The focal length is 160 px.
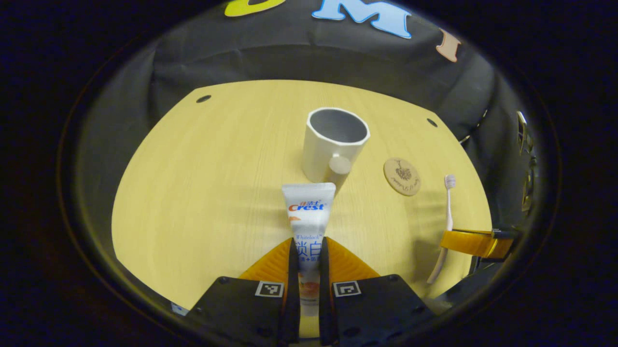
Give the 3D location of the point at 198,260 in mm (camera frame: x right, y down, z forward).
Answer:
(-159, 134, 148)

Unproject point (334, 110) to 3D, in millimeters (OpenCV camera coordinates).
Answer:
(37, -112, 200)

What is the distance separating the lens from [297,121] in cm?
32.4

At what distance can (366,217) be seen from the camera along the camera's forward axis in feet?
0.715

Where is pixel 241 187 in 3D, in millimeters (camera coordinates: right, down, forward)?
(-104, 15, 223)

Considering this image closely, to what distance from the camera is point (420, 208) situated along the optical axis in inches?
9.17

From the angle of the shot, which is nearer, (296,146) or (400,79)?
(296,146)

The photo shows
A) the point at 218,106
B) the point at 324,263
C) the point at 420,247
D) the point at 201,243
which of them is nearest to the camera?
the point at 324,263

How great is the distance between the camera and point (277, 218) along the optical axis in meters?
0.203

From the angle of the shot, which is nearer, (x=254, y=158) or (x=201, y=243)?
(x=201, y=243)

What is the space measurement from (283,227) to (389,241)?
0.164 meters

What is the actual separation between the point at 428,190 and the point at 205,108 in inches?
24.86

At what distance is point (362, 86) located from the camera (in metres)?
0.513

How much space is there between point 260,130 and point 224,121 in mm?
113

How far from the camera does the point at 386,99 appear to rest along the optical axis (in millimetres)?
490

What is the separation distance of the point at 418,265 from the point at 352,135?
10.77 inches

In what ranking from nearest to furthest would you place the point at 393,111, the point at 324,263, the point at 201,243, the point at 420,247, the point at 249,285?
the point at 249,285
the point at 324,263
the point at 201,243
the point at 420,247
the point at 393,111

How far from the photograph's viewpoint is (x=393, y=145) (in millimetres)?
319

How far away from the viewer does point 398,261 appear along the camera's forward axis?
0.178 meters

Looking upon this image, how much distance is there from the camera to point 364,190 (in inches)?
9.62

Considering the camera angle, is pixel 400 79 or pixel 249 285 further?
pixel 400 79

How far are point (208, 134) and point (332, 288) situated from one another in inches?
14.56

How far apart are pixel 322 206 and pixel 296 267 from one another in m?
0.060
